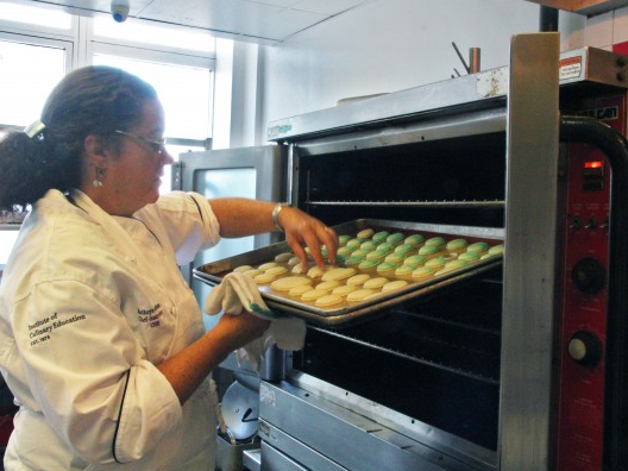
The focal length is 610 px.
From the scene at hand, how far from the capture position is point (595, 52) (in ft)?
3.32

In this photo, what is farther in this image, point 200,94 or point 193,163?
point 200,94

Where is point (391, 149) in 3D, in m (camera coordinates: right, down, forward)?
(0.21, -0.23, 1.63)

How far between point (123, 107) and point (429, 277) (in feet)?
2.48

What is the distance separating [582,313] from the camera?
108 cm

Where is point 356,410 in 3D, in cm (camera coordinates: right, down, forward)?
(11, 46, 160)

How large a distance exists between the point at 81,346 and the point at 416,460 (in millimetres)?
745

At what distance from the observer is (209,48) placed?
4643 millimetres

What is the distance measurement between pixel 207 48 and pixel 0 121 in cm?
156

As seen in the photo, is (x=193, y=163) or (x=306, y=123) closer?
(x=306, y=123)

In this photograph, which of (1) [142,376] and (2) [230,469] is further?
(2) [230,469]

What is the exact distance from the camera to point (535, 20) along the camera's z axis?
1.97m

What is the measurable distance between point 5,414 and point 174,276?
2923 millimetres

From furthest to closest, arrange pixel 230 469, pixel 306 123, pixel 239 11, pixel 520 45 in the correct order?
pixel 239 11
pixel 230 469
pixel 306 123
pixel 520 45

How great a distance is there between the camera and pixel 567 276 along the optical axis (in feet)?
3.60

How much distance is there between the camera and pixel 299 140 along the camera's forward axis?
1.90 m

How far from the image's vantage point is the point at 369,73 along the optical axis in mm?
2752

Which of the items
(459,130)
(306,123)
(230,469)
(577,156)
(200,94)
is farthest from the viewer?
(200,94)

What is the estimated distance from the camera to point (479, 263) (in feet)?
3.85

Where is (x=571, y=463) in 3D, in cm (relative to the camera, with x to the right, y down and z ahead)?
(46, 41, 110)

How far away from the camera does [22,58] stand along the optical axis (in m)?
4.18

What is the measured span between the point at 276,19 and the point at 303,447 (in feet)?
7.31

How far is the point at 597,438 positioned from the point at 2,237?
4.11 m
